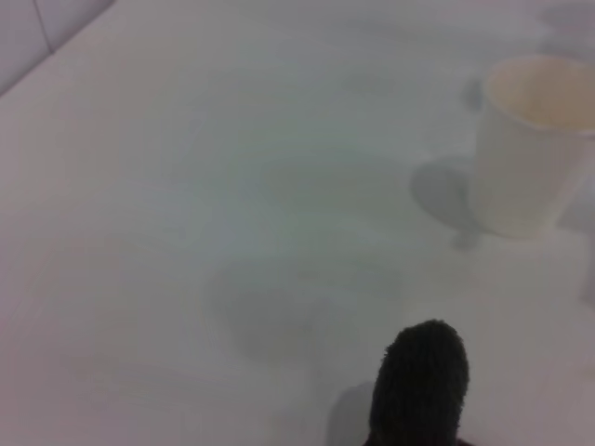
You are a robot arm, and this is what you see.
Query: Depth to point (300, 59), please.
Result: 459 millimeters.
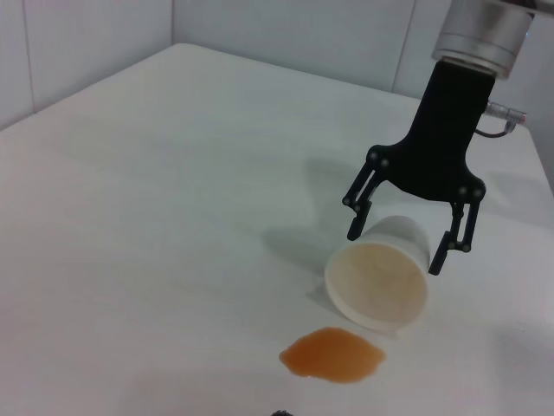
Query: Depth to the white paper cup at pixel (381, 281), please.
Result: 424 millimeters.
